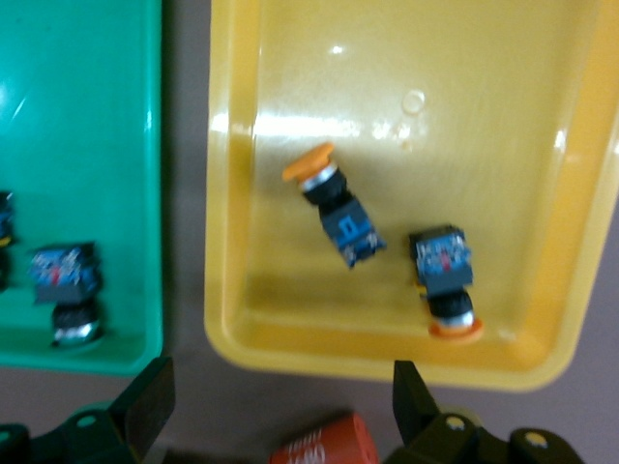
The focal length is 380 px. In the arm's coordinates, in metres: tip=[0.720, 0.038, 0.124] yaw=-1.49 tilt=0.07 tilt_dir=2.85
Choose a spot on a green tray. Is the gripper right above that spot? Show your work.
Green tray: at (80, 82)
Where the gripper would land: (300, 281)
Error right in the picture ≈ -0.151 m
Error up in the picture ≈ 0.147 m
Picture right, in the arm's axes = (cos(yaw), sin(yaw)) = (cos(-1.49), sin(-1.49)) = (0.081, -0.997)
Picture up, in the arm's axes = (-sin(yaw), cos(yaw)) = (0.997, 0.081)
Move = error right × picture right + error up × picture up = -0.151 × (0.081, -0.997) + 0.147 × (0.997, 0.081) = (0.134, 0.162) m
Goal = tip + move = (0.720, 0.038) + (0.134, 0.162) = (0.854, 0.200) m
Length of the move = √(0.134² + 0.162²) = 0.210 m
Lined up (within 0.02 m)? 0.210 ≥ 0.02, so no
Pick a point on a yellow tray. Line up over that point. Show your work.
Yellow tray: at (467, 111)
Where the gripper would land: (300, 281)
Error right in the picture ≈ 0.116 m
Error up in the picture ≈ 0.124 m
Picture right, in the arm's axes = (cos(yaw), sin(yaw)) = (cos(-1.49), sin(-1.49)) = (0.081, -0.997)
Picture up, in the arm's axes = (-sin(yaw), cos(yaw)) = (0.997, 0.081)
Move = error right × picture right + error up × picture up = 0.116 × (0.081, -0.997) + 0.124 × (0.997, 0.081) = (0.133, -0.106) m
Goal = tip + move = (0.720, 0.038) + (0.133, -0.106) = (0.853, -0.068) m
Length of the move = √(0.133² + (-0.106)²) = 0.170 m
Lined up already (within 0.02 m)? 0.170 ≥ 0.02, so no
